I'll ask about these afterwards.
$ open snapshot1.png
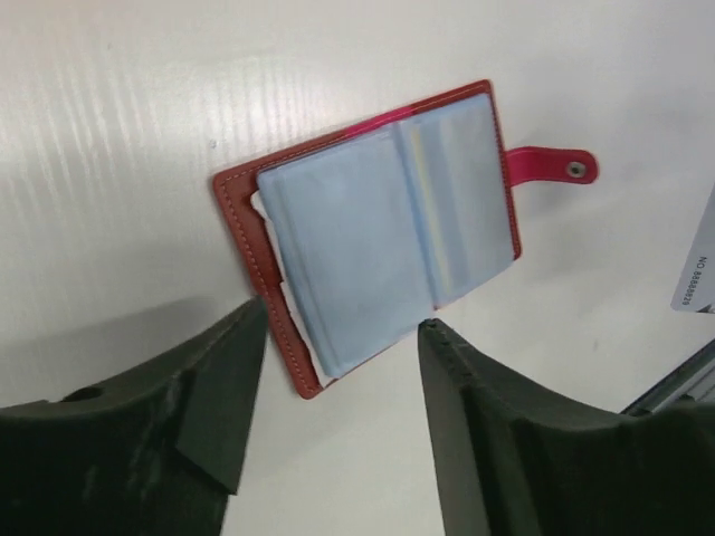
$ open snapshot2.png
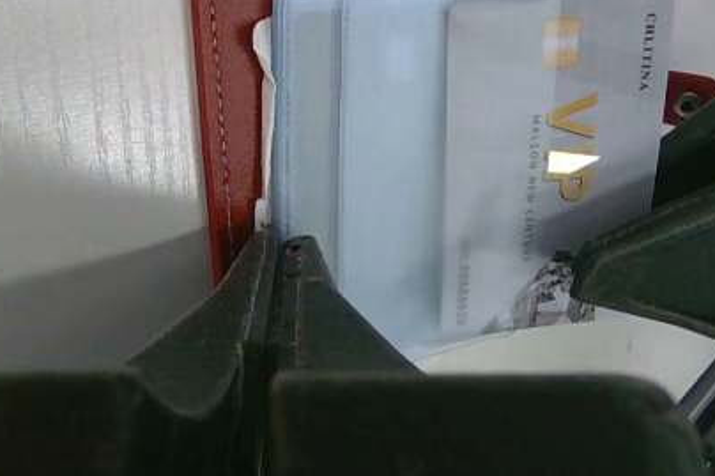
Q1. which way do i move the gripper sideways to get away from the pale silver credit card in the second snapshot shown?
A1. Left

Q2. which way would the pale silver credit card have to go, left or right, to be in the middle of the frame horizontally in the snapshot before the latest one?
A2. Left

